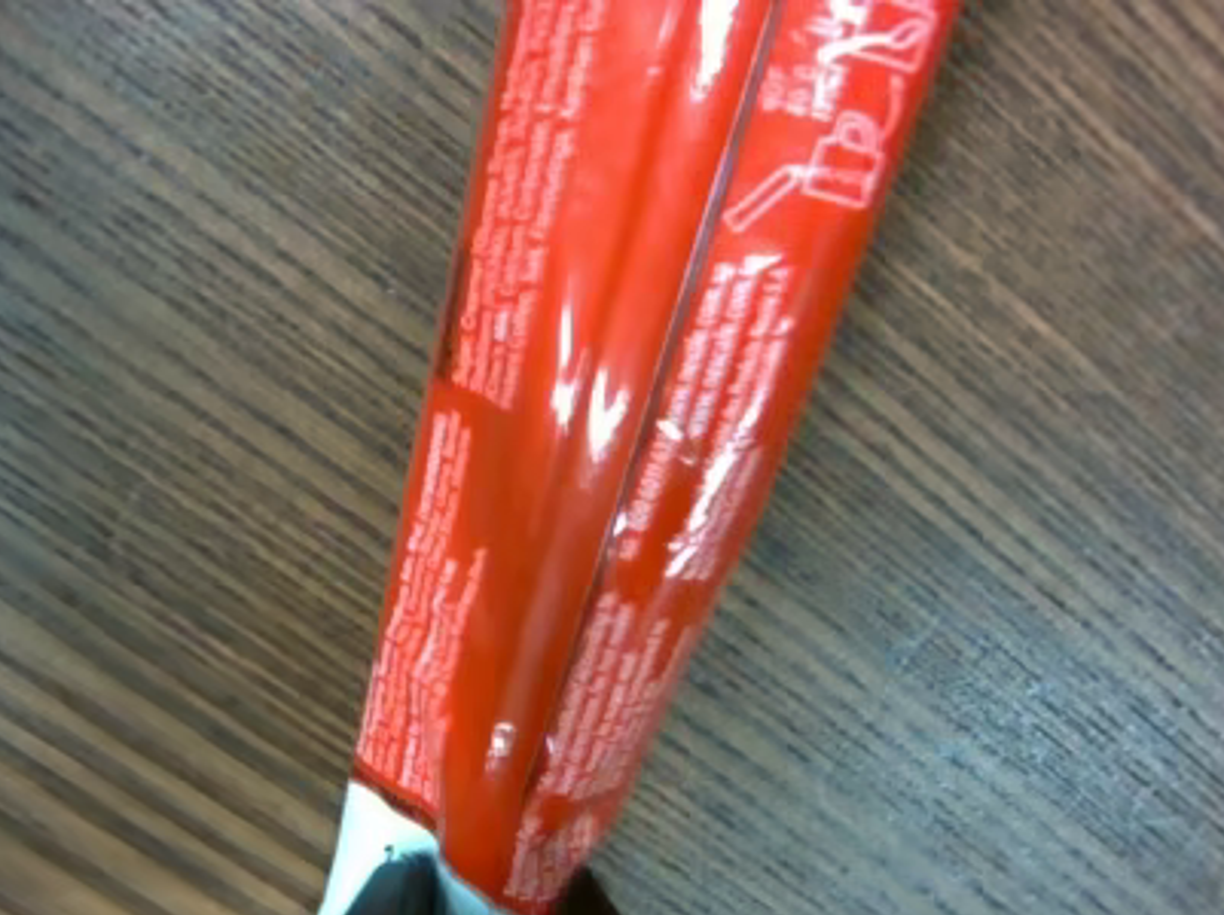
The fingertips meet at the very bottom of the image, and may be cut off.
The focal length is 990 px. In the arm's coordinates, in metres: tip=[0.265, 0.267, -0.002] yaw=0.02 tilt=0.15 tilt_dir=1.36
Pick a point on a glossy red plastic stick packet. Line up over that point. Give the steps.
Glossy red plastic stick packet: pixel (694, 126)
Going straight down, the gripper lands at: (483, 908)
Error right in the picture ~ 0.013 m
Error up in the picture ~ 0.069 m
Picture right, in the arm's axes = (cos(yaw), sin(yaw)) = (cos(0.02), sin(0.02)) = (1.000, 0.020)
Picture up, in the arm's axes = (-sin(yaw), cos(yaw)) = (-0.020, 1.000)
Move = error right * picture right + error up * picture up = 0.013 * (1.000, 0.020) + 0.069 * (-0.020, 1.000) = (0.012, 0.069) m
Target = tip + move = (0.265, 0.267) + (0.012, 0.069) = (0.277, 0.336) m
Distance to move = sqrt(0.012**2 + 0.069**2) = 0.070 m
Lined up before moving (within 0.02 m)? 0.070 >= 0.02, so no
